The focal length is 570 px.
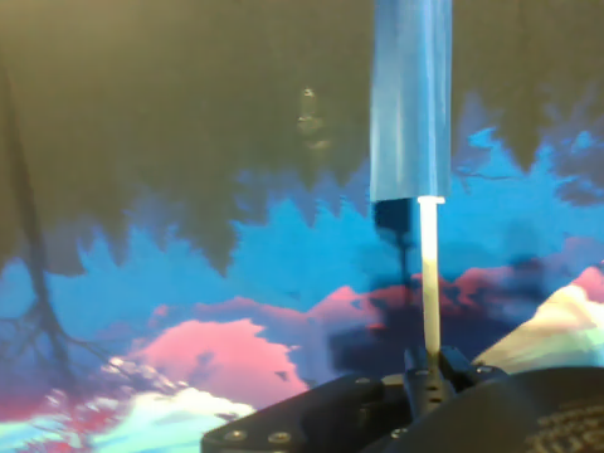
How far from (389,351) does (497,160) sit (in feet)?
0.636

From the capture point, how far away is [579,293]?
494mm

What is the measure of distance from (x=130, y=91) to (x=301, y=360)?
275 mm

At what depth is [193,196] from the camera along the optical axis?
500mm

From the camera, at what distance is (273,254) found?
1.642ft

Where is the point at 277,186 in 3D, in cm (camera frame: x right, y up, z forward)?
(-2.1, 3.4, 49.7)

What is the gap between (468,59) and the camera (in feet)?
1.590

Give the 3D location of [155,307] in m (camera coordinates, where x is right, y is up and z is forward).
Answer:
(-0.128, -0.071, 0.507)

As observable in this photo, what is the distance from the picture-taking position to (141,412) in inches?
20.23

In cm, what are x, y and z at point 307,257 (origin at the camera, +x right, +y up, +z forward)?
(0.5, -2.7, 50.0)

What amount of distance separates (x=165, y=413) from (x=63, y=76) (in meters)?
0.303

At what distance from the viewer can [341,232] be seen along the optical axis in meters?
0.498

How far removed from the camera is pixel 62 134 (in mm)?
500

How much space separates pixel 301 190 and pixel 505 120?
0.616ft

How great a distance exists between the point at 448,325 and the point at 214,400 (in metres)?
0.218

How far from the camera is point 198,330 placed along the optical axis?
1.665 feet

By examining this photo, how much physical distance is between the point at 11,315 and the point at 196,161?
0.209 meters

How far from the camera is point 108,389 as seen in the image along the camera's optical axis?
51.3 centimetres
